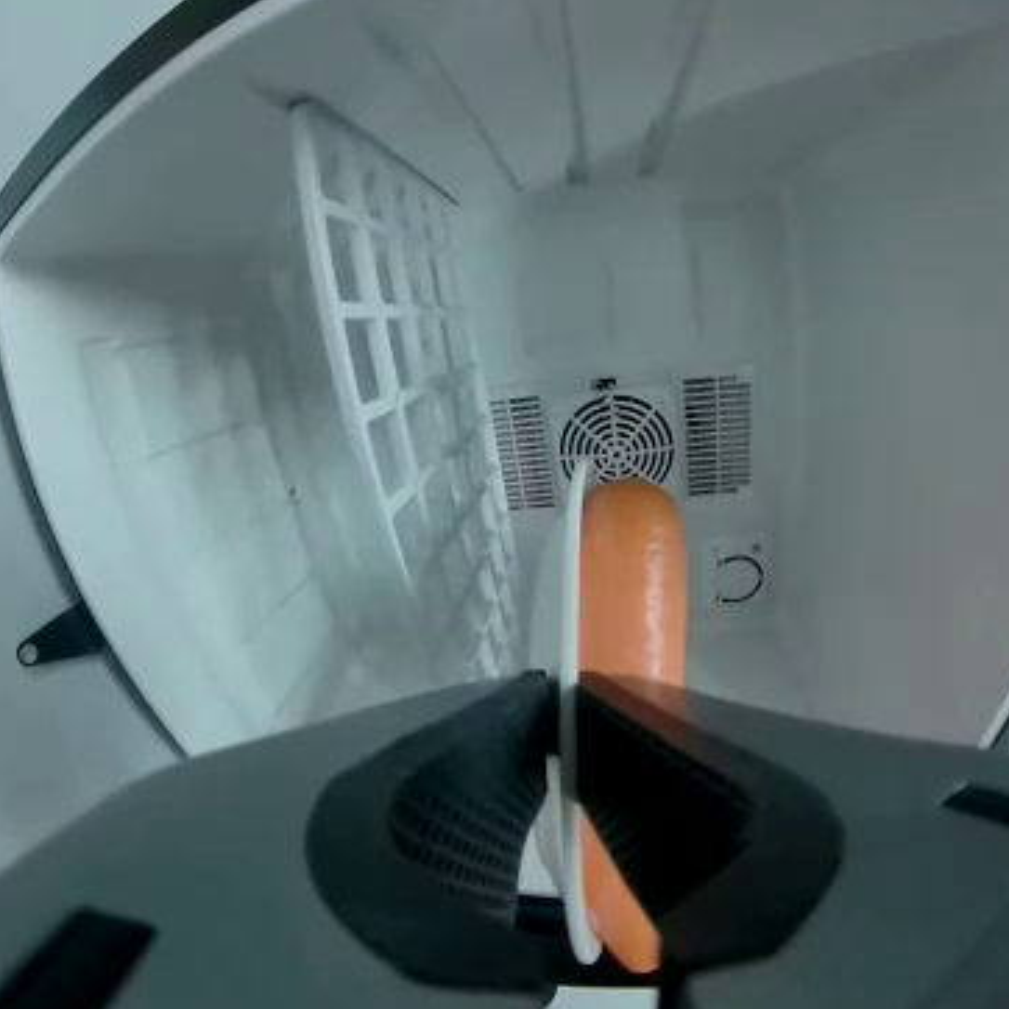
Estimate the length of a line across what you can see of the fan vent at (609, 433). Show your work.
Physical span ≈ 8.1 cm
Endpoints: (562, 431), (673, 437)
Span in pixels = √((673 - 562)² + (437 - 431)²) = 111 px
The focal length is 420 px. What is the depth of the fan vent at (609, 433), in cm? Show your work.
Distance = focal length · physical span / span in pixels = 420 · 8.1 / 111 = 30.6 cm
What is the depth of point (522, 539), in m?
0.34
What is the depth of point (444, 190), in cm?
20.7
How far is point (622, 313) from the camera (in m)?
0.28
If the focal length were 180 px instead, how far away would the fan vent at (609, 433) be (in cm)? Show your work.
Distance = focal length · physical span / span in pixels = 180 · 8.1 / 111 = 13.1 cm
